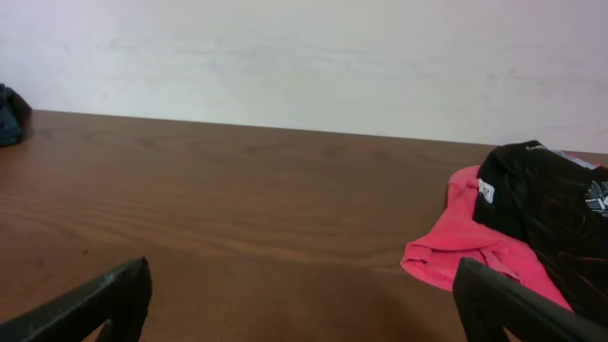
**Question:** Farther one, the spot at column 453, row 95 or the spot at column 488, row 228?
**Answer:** The spot at column 453, row 95.

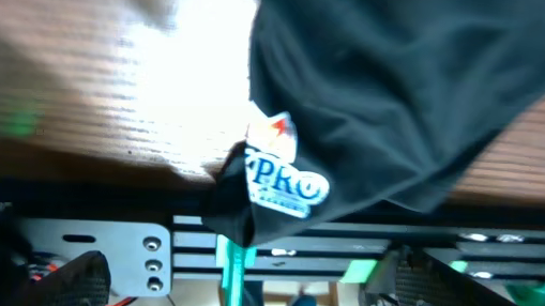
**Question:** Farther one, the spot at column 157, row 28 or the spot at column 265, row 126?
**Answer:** The spot at column 265, row 126.

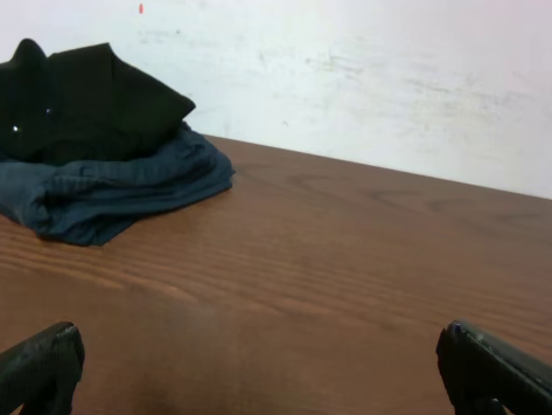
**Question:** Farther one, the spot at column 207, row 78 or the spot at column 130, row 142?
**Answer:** The spot at column 207, row 78.

